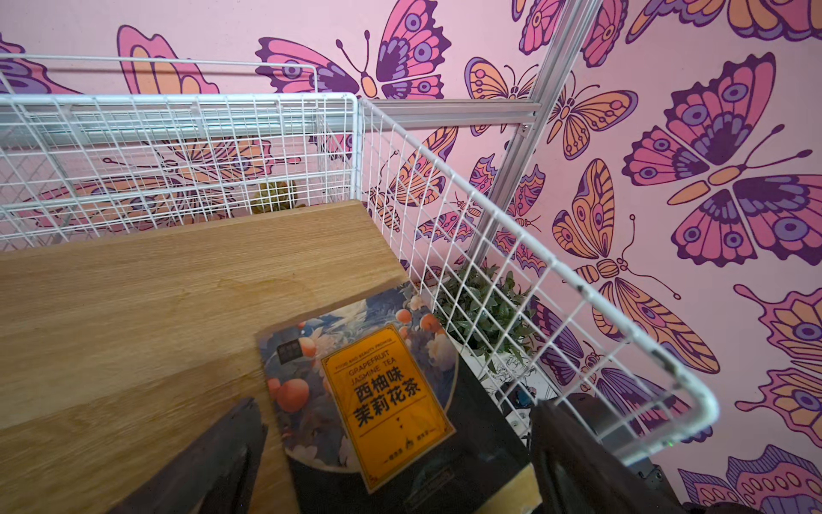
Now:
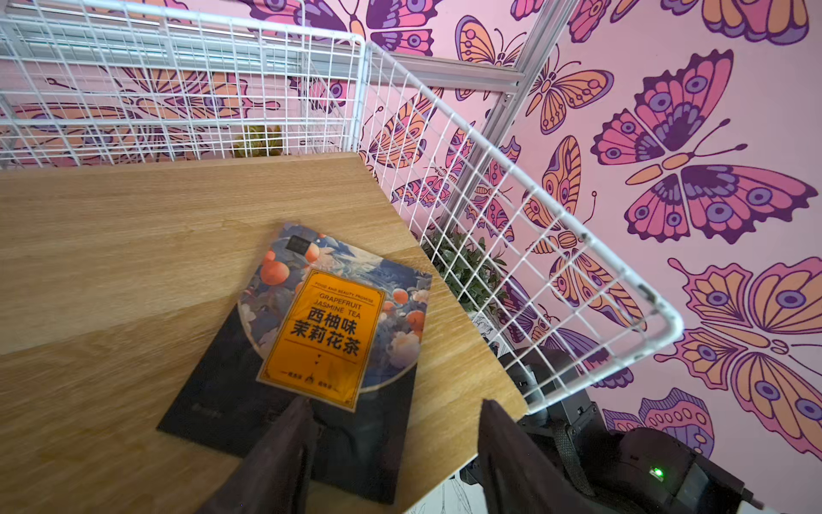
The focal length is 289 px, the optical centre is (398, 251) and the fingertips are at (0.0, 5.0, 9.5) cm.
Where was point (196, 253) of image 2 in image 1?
[188, 316]
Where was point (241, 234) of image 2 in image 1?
[234, 293]
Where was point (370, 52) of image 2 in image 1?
[362, 108]
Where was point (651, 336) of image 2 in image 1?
[679, 418]
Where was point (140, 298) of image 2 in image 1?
[127, 367]
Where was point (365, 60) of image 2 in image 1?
[360, 115]
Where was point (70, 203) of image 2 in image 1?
[84, 273]
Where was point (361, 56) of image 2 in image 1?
[355, 112]
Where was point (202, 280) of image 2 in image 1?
[190, 345]
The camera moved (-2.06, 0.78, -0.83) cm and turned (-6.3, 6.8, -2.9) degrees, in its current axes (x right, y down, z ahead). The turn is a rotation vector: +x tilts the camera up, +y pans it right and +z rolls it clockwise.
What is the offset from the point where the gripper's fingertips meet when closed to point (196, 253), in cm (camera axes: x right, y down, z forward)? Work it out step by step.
Same point in image 1: (188, 316)
Lens distortion: small
With the camera's turn undone = (188, 316) rotated by (6.3, -6.8, 2.9) degrees = (132, 276)
Shift in x = 132 - 196 = -64 px
Pixels from centre = 132 - 398 = -266 px
Depth = (focal length * move right - pixels from centre * move ahead) / shift = (289 * (-2.06) - (-266) * (-0.83)) / (-64) = (-595.34 - 220.78) / (-64) = -816.12 / (-64) = 12.8 cm
Right of the camera = (x - centre x) * depth / focal length = (196 - 398) * 12.8 / 289 = -8.9 cm
Down from the camera = (y - centre y) * depth / focal length = (253 - 251) * 12.8 / 289 = 0.1 cm
Offset = (right, down, depth) - fingertips = (-8.9, 0.1, 12.8) - (0.0, 5.0, 9.5) = (-8.9, -4.9, 3.3) cm
Would closing now pinch that exact spot? no
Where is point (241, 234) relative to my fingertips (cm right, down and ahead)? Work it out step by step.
Same point in image 1: (234, 293)
Lens distortion: small
With the camera's turn undone = (234, 293) rotated by (6.3, -6.8, 2.9) degrees = (186, 253)
Shift in x = 186 - 241 = -55 px
Pixels from centre = 186 - 398 = -212 px
Depth = (focal length * move right - pixels from centre * move ahead) / shift = (289 * (-2.06) - (-212) * (-0.83)) / (-55) = (-595.34 - 175.96) / (-55) = -771.3 / (-55) = 14.0 cm
Right of the camera = (x - centre x) * depth / focal length = (241 - 398) * 14.0 / 289 = -7.6 cm
Down from the camera = (y - centre y) * depth / focal length = (234 - 251) * 14.0 / 289 = -0.8 cm
Offset = (right, down, depth) - fingertips = (-7.6, -0.8, 14.0) - (0.0, 5.0, 9.5) = (-7.6, -5.8, 4.5) cm
Would closing now pinch that exact spot? no
